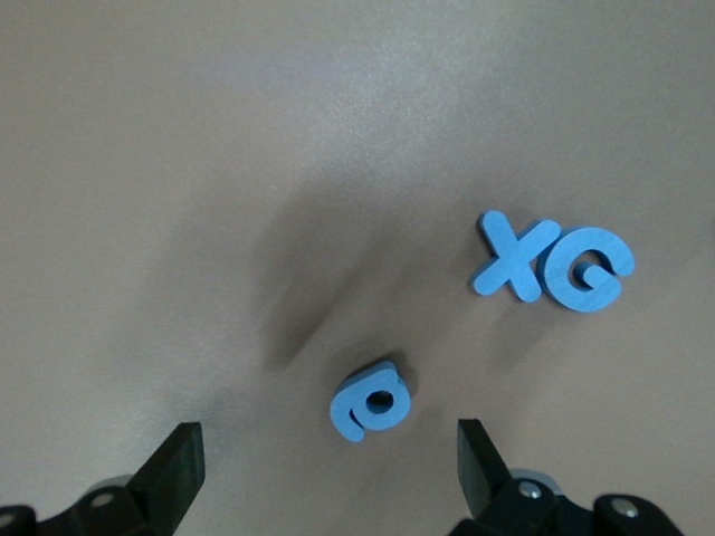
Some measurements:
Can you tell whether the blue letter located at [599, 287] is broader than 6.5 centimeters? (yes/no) No
